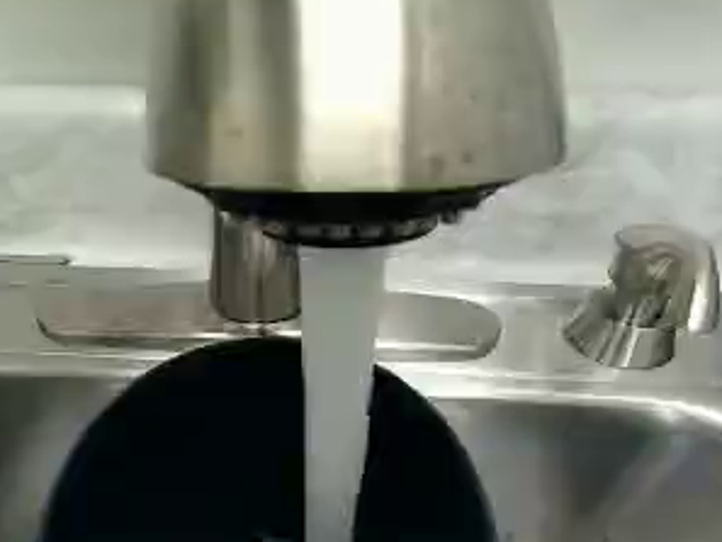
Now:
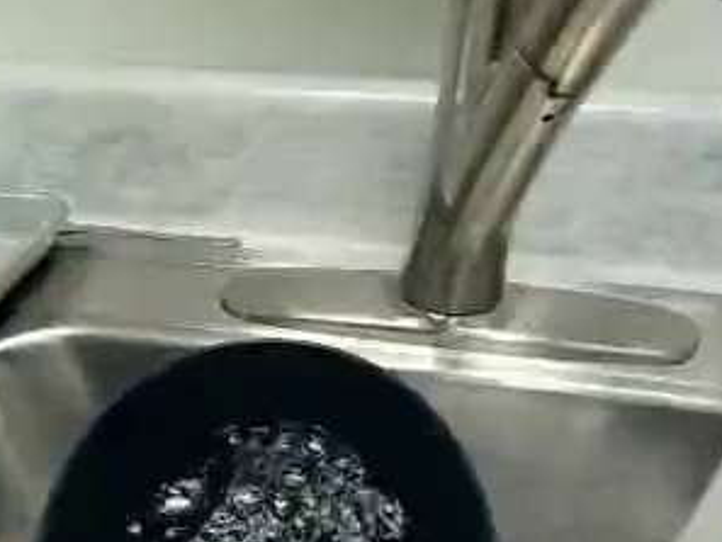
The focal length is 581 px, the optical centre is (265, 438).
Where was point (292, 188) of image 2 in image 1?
[116, 201]
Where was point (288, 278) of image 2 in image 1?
[105, 295]
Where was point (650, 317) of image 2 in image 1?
[459, 310]
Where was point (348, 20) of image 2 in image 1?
[145, 30]
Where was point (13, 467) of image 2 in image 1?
out of view
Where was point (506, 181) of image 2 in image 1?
hidden
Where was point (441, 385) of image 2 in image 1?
hidden
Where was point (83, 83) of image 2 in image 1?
out of view
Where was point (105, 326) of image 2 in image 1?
out of view
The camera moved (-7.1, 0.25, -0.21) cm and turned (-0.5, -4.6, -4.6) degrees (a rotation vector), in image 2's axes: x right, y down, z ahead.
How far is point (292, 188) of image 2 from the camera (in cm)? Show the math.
Same point in image 1: (116, 201)
Lens distortion: small
With the camera's turn undone = (116, 201) rotated by (0.5, 4.6, 4.6) degrees = (184, 190)
Shift in x = 184 - 292 = -108 px
Pixels from centre = 184 - 265 = -81 px
Depth = (focal length · move right - pixels from centre · move ahead) / shift = (581 · (-7.1) - (-81) · (-0.21)) / (-108) = (-4125.1 - 17.01) / (-108) = -4142.11 / (-108) = 38.4 cm
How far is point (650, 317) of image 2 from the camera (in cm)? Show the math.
Same point in image 1: (459, 310)
Lens distortion: small
With the camera's turn undone = (459, 310) rotated by (0.5, 4.6, 4.6) degrees = (523, 319)
Shift in x = 523 - 650 = -127 px
Pixels from centre = 523 - 265 = 258 px
Depth = (focal length · move right - pixels from centre · move ahead) / shift = (581 · (-7.1) - 258 · (-0.21)) / (-127) = (-4125.1 - (-54.18)) / (-127) = -4070.92 / (-127) = 32.1 cm
